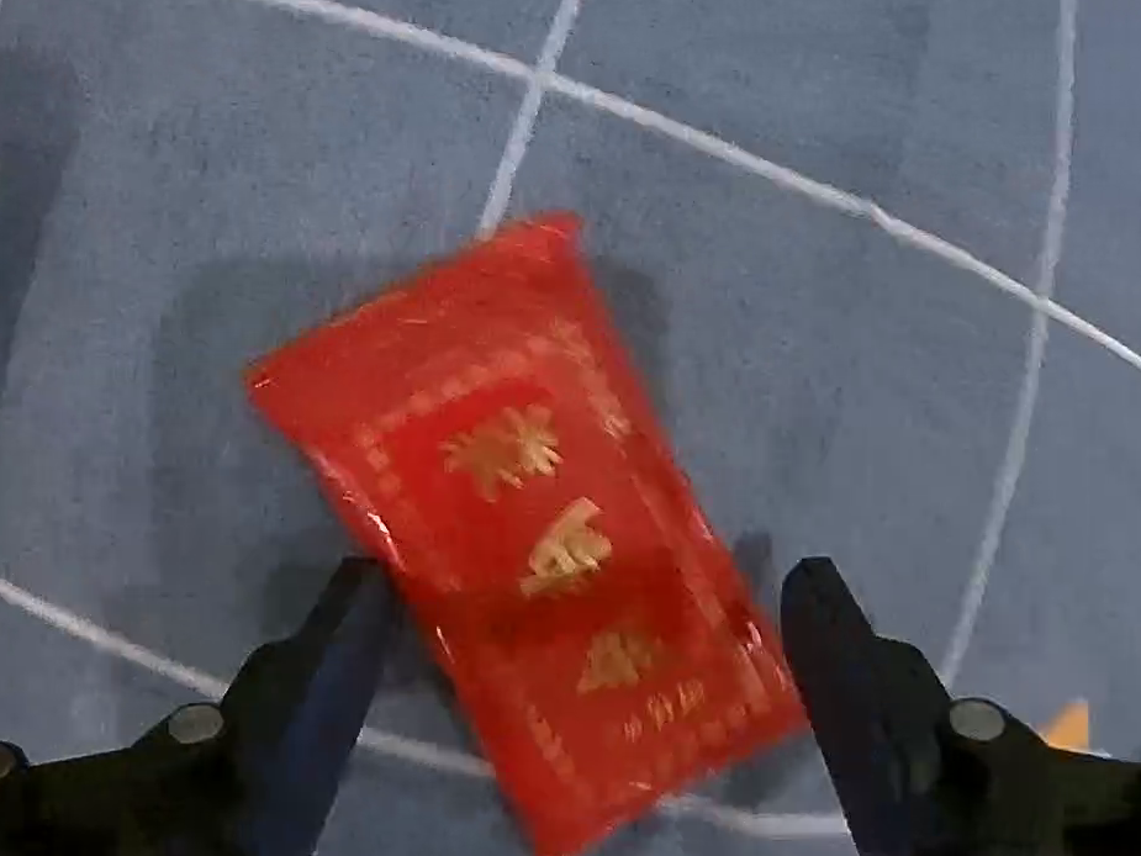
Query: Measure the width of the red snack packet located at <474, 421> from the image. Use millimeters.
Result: About 50 mm.
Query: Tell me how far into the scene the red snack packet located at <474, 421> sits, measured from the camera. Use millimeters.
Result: About 120 mm.
